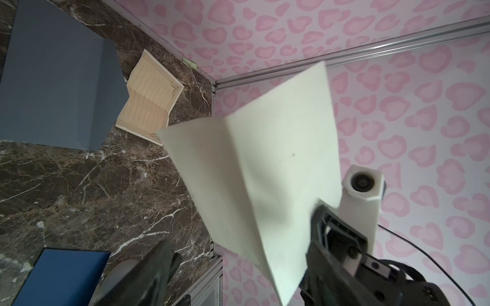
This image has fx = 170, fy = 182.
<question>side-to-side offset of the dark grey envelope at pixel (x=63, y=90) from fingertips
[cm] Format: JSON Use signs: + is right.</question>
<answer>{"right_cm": -30.3}</answer>
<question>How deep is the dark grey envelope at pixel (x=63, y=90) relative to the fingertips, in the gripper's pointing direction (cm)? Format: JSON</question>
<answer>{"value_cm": 24.6}</answer>
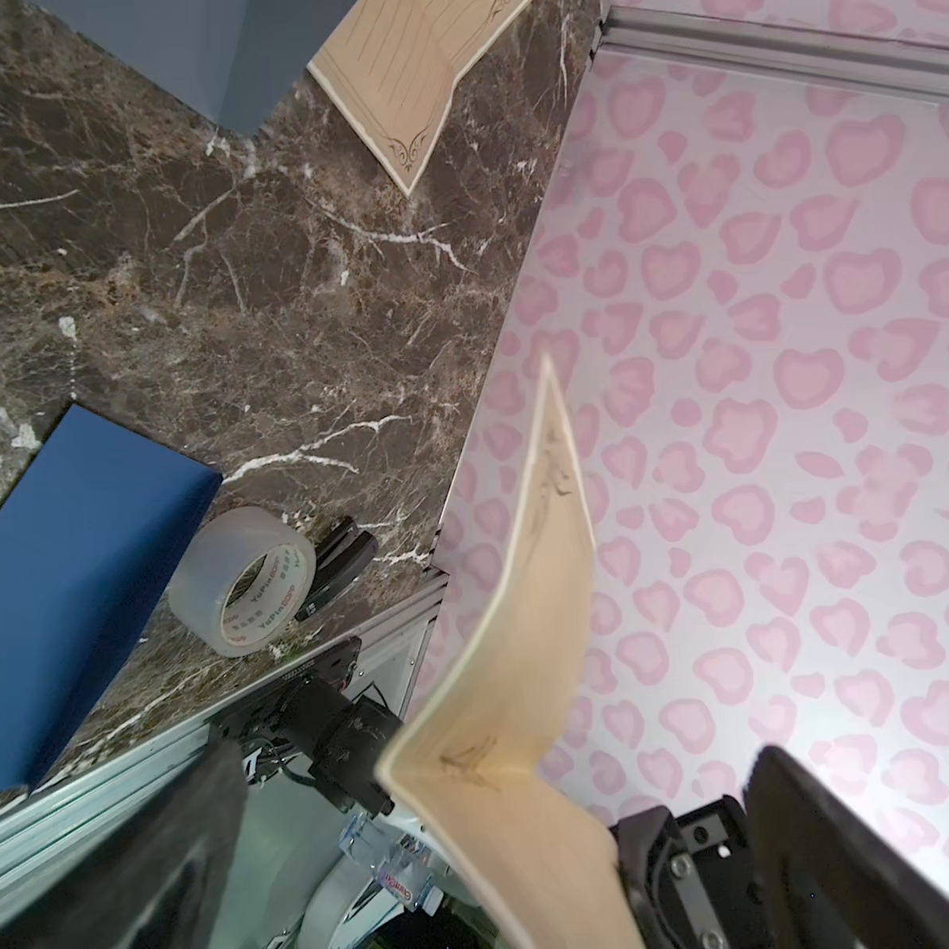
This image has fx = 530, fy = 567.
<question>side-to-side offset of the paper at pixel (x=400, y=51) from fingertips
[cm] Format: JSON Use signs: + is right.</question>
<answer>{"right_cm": -6.6}</answer>
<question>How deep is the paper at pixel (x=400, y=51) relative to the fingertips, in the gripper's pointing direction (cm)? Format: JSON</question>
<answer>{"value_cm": 38.7}</answer>
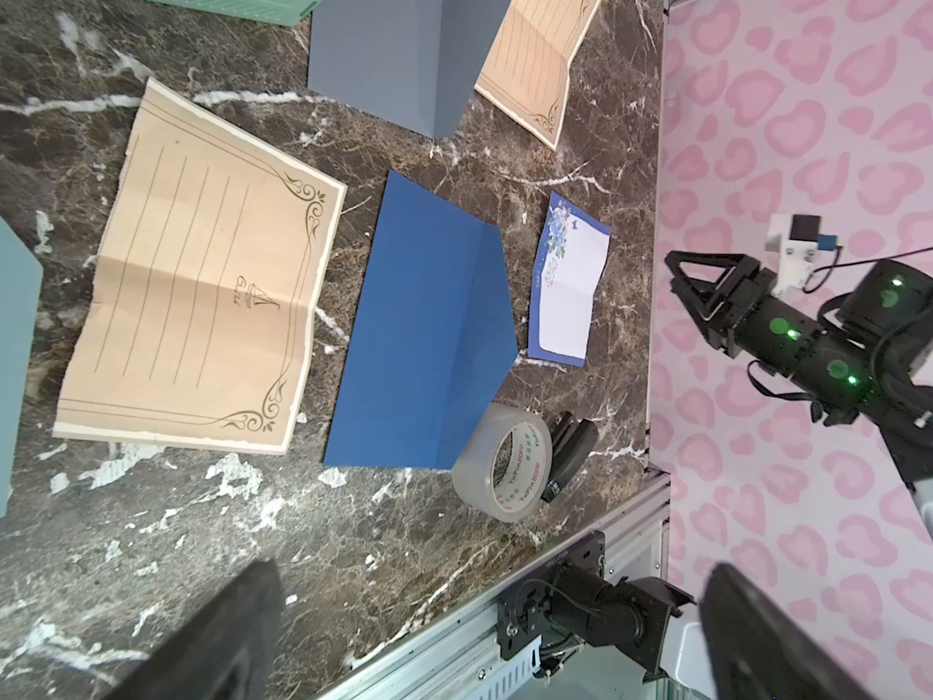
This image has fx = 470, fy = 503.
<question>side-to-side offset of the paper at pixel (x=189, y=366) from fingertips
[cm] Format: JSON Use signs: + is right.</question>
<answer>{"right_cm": -17.7}</answer>
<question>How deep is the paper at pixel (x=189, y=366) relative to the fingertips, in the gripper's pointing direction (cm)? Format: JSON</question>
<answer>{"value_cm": 17.5}</answer>
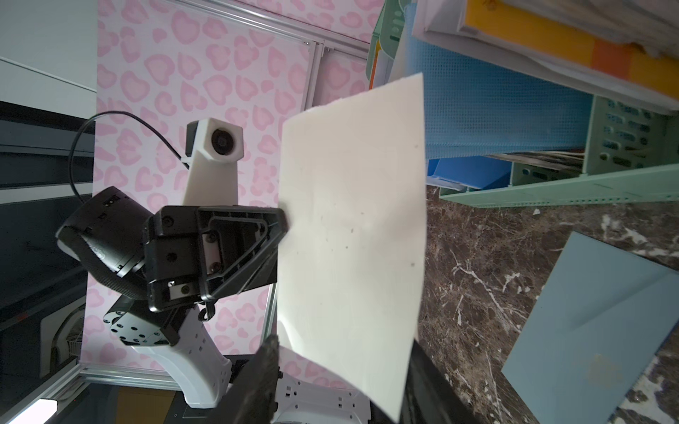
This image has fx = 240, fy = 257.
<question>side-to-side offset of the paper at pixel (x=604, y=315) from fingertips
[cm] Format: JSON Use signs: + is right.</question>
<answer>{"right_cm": 29.1}</answer>
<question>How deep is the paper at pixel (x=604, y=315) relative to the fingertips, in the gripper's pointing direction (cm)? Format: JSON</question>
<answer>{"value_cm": 12.4}</answer>
